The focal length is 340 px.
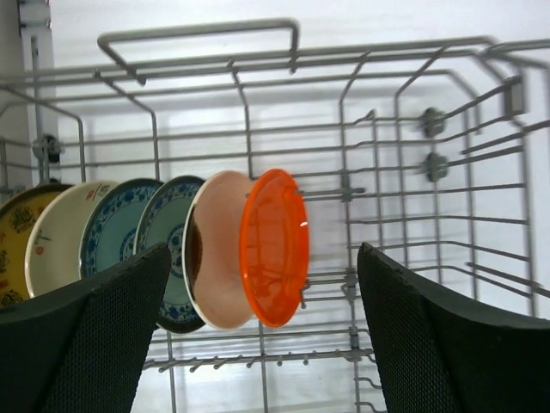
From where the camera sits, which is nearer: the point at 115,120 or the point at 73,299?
the point at 73,299

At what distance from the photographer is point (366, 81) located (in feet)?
1.378

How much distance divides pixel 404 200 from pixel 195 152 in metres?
0.266

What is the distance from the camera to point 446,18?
0.423 m

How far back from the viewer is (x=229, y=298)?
319mm

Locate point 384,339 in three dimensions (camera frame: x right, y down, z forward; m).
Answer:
(0.036, 0.042, 0.110)

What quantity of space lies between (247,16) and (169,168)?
0.210m

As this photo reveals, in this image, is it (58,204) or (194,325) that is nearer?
(58,204)

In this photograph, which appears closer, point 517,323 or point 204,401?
point 517,323

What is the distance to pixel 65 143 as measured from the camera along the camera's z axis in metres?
0.405

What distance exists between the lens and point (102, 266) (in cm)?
29.7

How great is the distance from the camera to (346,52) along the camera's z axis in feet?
0.851

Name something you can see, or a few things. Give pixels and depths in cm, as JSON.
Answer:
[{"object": "blue-green patterned plate", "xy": [112, 228], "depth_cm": 30.7}, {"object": "cream plate", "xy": [53, 241], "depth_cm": 29.5}, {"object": "brown-yellow patterned plate", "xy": [15, 245], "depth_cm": 30.2}, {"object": "plain bright orange plate", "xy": [275, 245], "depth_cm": 34.6}]

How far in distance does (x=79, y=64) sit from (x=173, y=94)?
12.0cm

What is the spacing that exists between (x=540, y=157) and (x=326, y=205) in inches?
11.16

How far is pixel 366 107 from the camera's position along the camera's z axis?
16.55 inches

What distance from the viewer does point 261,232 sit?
1.064 feet

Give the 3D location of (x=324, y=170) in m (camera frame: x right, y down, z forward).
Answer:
(0.061, -0.048, 0.419)
